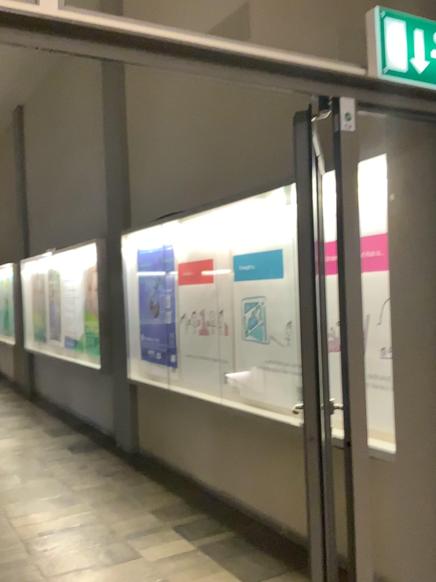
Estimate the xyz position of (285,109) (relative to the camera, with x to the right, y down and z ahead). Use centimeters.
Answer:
(43, -114, 381)

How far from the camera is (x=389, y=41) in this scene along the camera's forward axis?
1.76 meters

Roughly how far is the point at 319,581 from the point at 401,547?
0.57m

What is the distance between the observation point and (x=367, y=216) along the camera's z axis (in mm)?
2940

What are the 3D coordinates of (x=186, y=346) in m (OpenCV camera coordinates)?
(-0.25, 0.45, 4.92)

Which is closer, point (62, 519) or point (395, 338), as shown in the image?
point (395, 338)

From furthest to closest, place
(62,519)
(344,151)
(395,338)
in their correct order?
(62,519), (395,338), (344,151)

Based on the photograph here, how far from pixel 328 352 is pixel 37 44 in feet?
5.07

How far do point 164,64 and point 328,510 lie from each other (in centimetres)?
134

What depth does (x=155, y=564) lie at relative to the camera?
3483mm

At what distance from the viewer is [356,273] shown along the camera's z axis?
1681 millimetres

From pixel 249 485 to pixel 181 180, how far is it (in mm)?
2419

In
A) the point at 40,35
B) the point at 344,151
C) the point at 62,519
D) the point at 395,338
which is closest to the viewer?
the point at 40,35

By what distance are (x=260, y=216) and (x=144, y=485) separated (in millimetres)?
2479

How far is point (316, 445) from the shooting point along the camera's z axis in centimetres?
187

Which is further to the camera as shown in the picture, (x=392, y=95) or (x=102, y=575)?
(x=102, y=575)

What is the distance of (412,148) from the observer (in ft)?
7.09

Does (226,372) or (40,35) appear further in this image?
(226,372)

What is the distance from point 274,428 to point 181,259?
5.61 feet

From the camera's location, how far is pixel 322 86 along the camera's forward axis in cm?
170

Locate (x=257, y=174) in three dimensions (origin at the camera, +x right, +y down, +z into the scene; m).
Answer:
(0.26, -0.77, 4.00)

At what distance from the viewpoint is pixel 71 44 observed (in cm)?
132

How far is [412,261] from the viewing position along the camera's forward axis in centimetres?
217
